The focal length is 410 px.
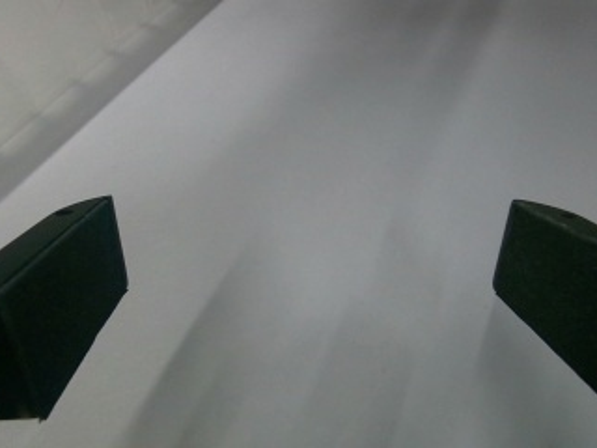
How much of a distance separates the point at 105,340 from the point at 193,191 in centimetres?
6.1

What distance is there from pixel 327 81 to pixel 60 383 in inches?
6.25

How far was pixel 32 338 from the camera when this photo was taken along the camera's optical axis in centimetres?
6.2

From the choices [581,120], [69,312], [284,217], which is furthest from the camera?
[581,120]

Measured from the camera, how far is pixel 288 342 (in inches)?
4.85

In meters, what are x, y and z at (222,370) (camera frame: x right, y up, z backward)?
(-0.022, -0.043, -0.119)

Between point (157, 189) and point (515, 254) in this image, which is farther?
point (157, 189)

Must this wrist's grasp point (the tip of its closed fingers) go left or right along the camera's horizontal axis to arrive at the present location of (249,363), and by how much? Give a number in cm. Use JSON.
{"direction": "left", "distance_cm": 2.0}

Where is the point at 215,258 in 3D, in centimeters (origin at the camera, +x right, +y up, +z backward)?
(-2.9, -1.2, -13.9)

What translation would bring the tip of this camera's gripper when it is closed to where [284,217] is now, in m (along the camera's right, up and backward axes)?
(-0.010, 0.004, -0.035)

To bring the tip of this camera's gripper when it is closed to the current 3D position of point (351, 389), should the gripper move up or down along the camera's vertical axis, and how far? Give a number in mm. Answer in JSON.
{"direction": "down", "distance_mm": 45}

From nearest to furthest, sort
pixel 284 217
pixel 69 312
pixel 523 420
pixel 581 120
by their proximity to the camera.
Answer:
pixel 69 312, pixel 523 420, pixel 284 217, pixel 581 120

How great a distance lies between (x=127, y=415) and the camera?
4.41 inches

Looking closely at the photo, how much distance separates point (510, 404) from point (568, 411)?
0.049 ft

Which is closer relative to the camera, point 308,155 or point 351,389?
point 351,389

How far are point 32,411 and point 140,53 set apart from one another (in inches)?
7.15

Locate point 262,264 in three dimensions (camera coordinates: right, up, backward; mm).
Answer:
(-13, -14, -137)

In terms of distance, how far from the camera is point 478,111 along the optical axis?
0.574 ft

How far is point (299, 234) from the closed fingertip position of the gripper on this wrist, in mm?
32

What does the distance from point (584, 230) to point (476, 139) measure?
0.328 ft

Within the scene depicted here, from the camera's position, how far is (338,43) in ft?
0.653

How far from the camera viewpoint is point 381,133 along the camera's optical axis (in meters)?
0.169

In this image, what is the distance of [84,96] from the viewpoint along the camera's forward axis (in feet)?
0.599

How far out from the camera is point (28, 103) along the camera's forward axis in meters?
0.169

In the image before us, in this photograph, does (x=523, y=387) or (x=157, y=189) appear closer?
(x=523, y=387)

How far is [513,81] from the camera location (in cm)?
18.4
